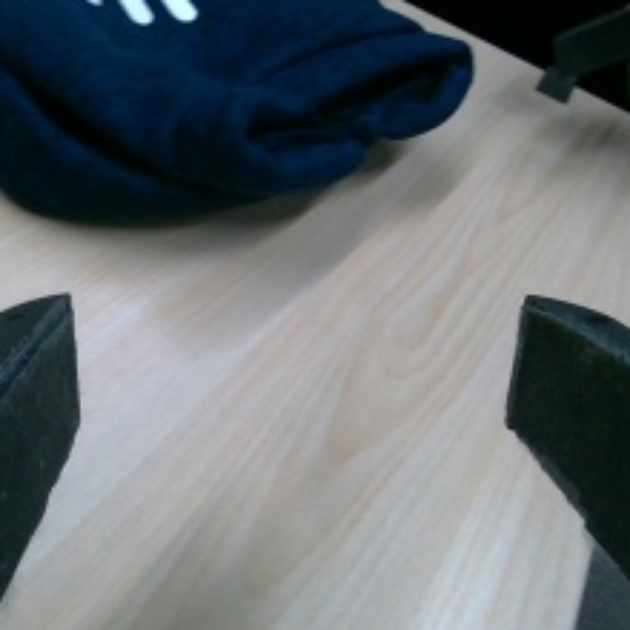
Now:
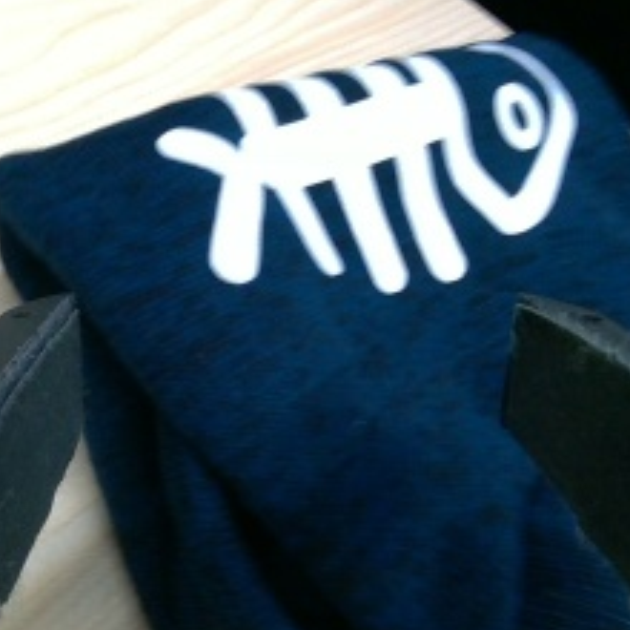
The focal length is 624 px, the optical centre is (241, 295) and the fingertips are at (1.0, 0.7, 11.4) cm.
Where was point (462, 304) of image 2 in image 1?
[198, 35]
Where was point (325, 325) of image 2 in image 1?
[97, 31]
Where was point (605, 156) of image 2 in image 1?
out of view
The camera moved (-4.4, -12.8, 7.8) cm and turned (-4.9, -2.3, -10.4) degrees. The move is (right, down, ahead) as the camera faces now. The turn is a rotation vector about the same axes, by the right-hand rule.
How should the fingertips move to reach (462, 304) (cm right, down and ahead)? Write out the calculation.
Match in image 1: (198, 35)
Lens distortion: small
Without the rotation = (198, 35) rotated by (4.9, 2.3, 10.4) degrees = (276, -31)
Shift in y = -31 − 304 = -335 px
Pixels from centre = -31 − 295 = -326 px
Depth = (focal length × move down − pixels from centre × move ahead) ÷ shift = (624 × (-12.8) − (-326) × 7.8) ÷ (-335) = (-7987.2 − (-2542.8)) ÷ (-335) = -5444.4 ÷ (-335) = 16.3 cm
Right of the camera = (x − centre x) × depth ÷ focal length = (462 − 241) × 16.3 ÷ 624 = 5.8 cm
Down from the camera = (y − centre y) × depth ÷ focal length = (304 − 295) × 16.3 ÷ 624 = 0.2 cm
From the fingertips = (right, down, depth) − fingertips = (5.8, 0.2, 16.3) − (1.0, 0.7, 11.4) = (4.8, -0.5, 4.9) cm
Would the fingertips close on that exact spot? no
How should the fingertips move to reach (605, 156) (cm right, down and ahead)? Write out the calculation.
Match in image 1: out of view, so can't triangulate
Depth ≈ 20.0 cm
Right of the camera = (x − centre x) × depth ÷ focal length = (605 − 241) × 20.0 ÷ 624 = 11.7 cm
Down from the camera = (y − centre y) × depth ÷ focal length = (156 − 295) × 20.0 ÷ 624 = -4.5 cm
From the fingertips = (right, down, depth) − fingertips = (11.7, -4.5, 20.0) − (1.0, 0.7, 11.4) = (10.7, -5.2, 8.6) cm
Would the fingertips close on that exact spot? no
